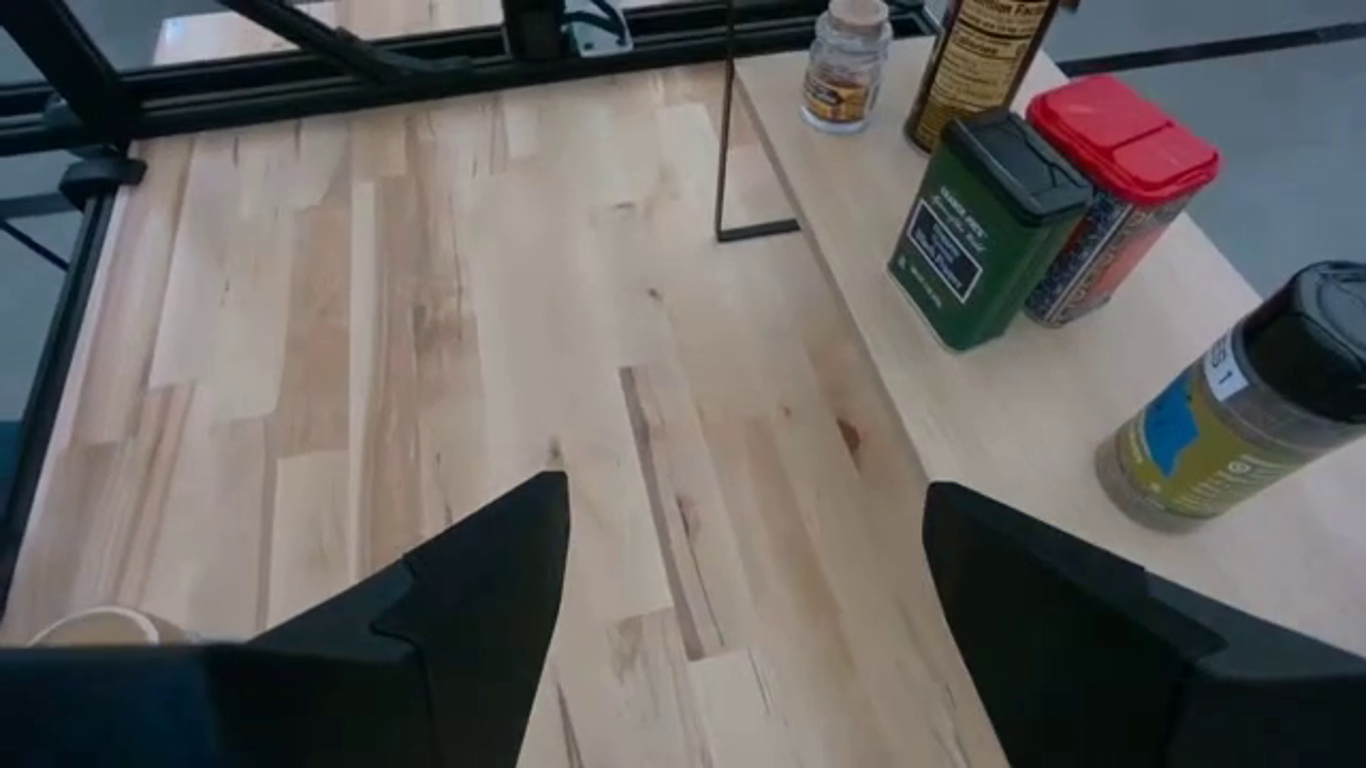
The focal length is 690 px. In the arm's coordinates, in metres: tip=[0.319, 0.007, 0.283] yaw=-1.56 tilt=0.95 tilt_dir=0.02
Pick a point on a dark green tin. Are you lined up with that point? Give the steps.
Dark green tin: pixel (1004, 199)
Spot straight below the gripper: (716, 745)
Offset right in the image ≈ 0.104 m
Offset up in the image ≈ 0.149 m
Image right, in the arm's axes = (cos(yaw), sin(yaw)) = (cos(-1.56), sin(-1.56)) = (0.011, -1.000)
Image up, in the arm's axes = (-sin(yaw), cos(yaw)) = (1.000, 0.011)
Move = offset right × image right + offset up × image up = 0.104 × (0.011, -1.000) + 0.149 × (1.000, 0.011) = (0.150, -0.102) m
Goal = tip + move = (0.319, 0.007) + (0.150, -0.102) = (0.469, -0.095) m
Length of the move = √(0.150² + (-0.102)²) = 0.181 m
Lined up (within 0.02 m)? 0.181 ≥ 0.02, so no
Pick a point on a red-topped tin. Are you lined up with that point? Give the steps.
Red-topped tin: pixel (1132, 148)
Spot straight below the gripper: (716, 745)
Offset right in the image ≈ 0.158 m
Offset up in the image ≈ 0.175 m
Image right, in the arm's axes = (cos(yaw), sin(yaw)) = (cos(-1.56), sin(-1.56)) = (0.011, -1.000)
Image up, in the arm's axes = (-sin(yaw), cos(yaw)) = (1.000, 0.011)
Move = offset right × image right + offset up × image up = 0.158 × (0.011, -1.000) + 0.175 × (1.000, 0.011) = (0.177, -0.156) m
Goal = tip + move = (0.319, 0.007) + (0.177, -0.156) = (0.496, -0.149) m
Length of the move = √(0.177² + (-0.156)²) = 0.236 m
Lined up (within 0.02 m)? 0.236 ≥ 0.02, so no
